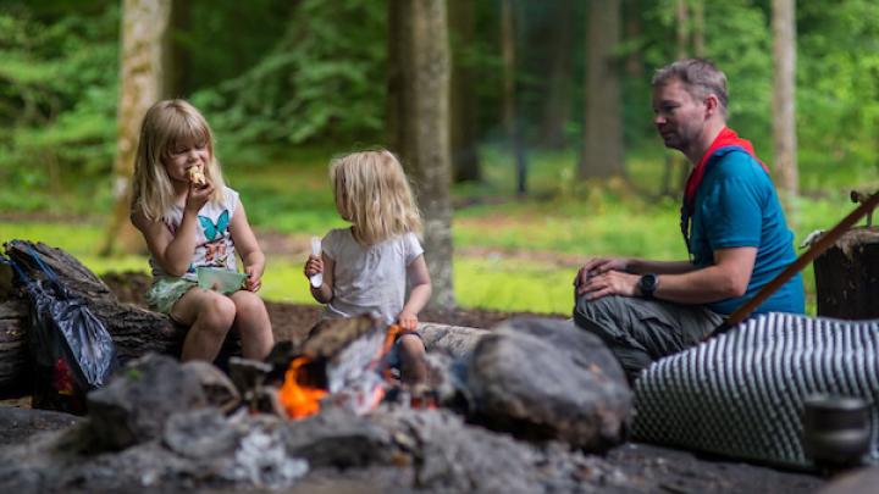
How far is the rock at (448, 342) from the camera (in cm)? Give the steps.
Edge pixels: (418, 324), (487, 332)
True size ≈ 35.8 cm
Size in pixels = sqrt((487 - 418)^2 + (332 - 324)^2) = 69 px
Focal length ≈ 1100 px
Depth = focal length * true size / size in pixels = 1100 * 35.8 / 69 = 570.7 cm
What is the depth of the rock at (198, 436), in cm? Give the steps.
Edge pixels: (161, 439), (234, 427)
True size ≈ 26.4 cm
Size in pixels = sqrt((234 - 161)^2 + (439 - 427)^2) = 74 px
Depth = focal length * true size / size in pixels = 1100 * 26.4 / 74 = 392.4 cm
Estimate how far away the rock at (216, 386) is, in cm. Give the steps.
Edge pixels: (193, 360), (228, 413)
True size ≈ 24.2 cm
Size in pixels = sqrt((228 - 193)^2 + (413 - 360)^2) = 64 px
Depth = focal length * true size / size in pixels = 1100 * 24.2 / 64 = 415.9 cm
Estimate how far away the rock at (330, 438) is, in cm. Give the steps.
Edge pixels: (284, 436), (389, 436)
True size ≈ 36.5 cm
Size in pixels = 389 - 284 = 105 px
Depth = focal length * true size / size in pixels = 1100 * 36.5 / 105 = 382.4 cm
